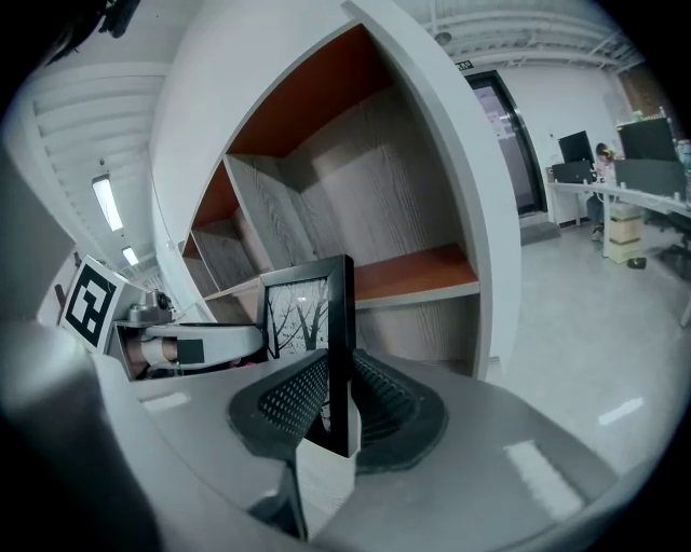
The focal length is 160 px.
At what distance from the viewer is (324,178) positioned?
0.887 feet

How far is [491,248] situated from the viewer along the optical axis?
0.602ft

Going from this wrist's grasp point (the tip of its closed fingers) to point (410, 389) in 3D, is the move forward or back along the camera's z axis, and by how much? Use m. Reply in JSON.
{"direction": "back", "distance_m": 0.047}

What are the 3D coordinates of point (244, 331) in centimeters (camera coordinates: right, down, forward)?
(-8.8, 5.3, 12.6)

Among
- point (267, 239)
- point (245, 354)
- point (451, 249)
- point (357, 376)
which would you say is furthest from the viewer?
point (267, 239)

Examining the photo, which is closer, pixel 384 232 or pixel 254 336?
pixel 254 336

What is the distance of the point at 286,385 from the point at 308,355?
0.099 feet

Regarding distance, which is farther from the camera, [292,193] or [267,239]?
[292,193]

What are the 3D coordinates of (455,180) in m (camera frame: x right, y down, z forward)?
(0.099, -0.082, 0.118)

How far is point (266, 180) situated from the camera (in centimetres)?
24.1

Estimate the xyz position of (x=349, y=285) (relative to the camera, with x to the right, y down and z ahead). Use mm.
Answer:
(4, 10, 115)

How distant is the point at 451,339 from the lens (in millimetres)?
288

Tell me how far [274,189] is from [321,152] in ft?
0.346

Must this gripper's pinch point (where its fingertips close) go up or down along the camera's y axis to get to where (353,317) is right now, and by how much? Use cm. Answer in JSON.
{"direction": "up", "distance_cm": 2.0}

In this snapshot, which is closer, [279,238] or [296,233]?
[279,238]

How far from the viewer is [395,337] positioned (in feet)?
1.152

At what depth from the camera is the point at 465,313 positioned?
25.4cm

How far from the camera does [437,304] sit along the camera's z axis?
27.5 cm

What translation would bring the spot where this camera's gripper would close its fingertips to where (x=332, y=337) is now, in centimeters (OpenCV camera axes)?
(-0.2, -0.6, 0.5)

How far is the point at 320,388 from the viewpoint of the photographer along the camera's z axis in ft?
0.317

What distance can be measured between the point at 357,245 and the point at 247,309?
2.049ft

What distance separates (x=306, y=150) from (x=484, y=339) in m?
0.396

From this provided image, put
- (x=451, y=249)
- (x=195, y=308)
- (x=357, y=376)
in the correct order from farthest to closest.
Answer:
1. (x=195, y=308)
2. (x=451, y=249)
3. (x=357, y=376)

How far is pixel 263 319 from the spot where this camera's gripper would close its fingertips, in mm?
77

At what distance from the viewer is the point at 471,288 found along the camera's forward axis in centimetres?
12.5

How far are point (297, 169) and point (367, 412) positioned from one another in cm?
37.0

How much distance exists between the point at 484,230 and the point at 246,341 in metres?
0.222
